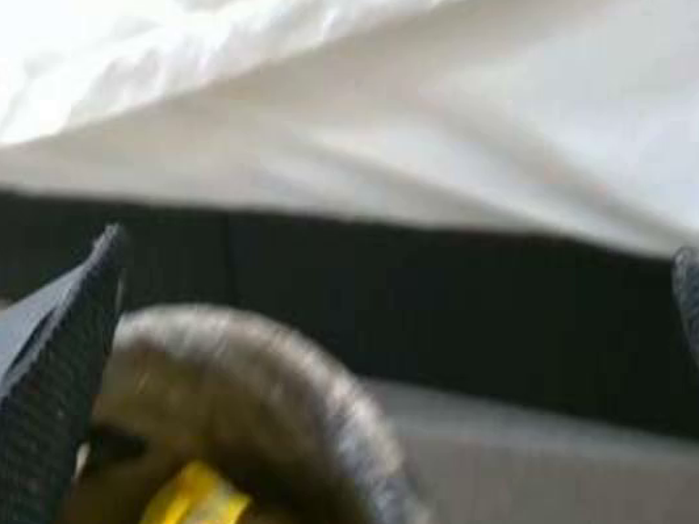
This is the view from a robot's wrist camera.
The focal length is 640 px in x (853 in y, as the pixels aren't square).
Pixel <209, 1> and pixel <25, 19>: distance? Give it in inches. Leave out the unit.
5.2
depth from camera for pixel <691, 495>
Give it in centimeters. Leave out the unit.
45.3
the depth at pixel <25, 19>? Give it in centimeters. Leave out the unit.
42.8
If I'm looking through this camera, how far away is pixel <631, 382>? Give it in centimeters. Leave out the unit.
44.4
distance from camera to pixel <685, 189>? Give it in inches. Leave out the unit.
14.4
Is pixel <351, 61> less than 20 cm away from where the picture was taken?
No
